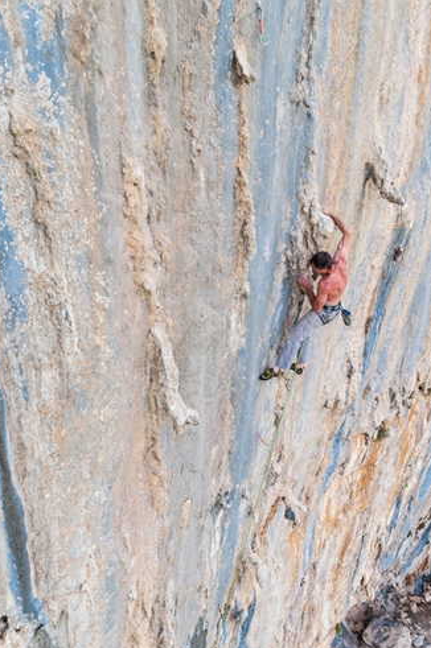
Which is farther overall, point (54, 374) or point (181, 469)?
point (181, 469)

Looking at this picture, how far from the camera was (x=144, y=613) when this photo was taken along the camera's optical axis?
4.08 meters

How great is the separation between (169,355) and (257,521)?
109 inches

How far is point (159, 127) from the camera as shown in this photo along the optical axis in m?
2.85

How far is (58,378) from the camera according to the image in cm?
277

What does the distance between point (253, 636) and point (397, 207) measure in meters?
5.49

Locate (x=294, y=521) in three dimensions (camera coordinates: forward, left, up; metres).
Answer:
(5.81, -0.94, -2.37)

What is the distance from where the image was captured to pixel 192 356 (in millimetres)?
3646

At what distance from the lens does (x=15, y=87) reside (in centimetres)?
220

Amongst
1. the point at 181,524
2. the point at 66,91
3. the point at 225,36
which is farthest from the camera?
the point at 181,524

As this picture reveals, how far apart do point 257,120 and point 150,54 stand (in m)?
0.90

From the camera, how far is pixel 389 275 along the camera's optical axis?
5.56 meters

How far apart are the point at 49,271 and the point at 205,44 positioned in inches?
63.5

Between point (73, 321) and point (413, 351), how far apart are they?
5.52 metres

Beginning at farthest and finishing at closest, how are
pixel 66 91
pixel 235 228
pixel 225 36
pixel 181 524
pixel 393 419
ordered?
1. pixel 393 419
2. pixel 181 524
3. pixel 235 228
4. pixel 225 36
5. pixel 66 91

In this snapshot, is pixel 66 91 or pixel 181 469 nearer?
pixel 66 91

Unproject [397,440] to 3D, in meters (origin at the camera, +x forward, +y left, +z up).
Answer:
(7.73, -2.87, -1.84)

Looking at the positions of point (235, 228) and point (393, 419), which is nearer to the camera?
point (235, 228)

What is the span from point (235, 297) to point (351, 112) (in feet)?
5.84

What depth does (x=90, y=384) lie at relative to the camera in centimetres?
296

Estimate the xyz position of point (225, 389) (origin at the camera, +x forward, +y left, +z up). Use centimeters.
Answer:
(405, -8, -55)

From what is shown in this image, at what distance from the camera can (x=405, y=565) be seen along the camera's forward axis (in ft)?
36.0

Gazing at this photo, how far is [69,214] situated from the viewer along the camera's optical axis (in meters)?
2.55
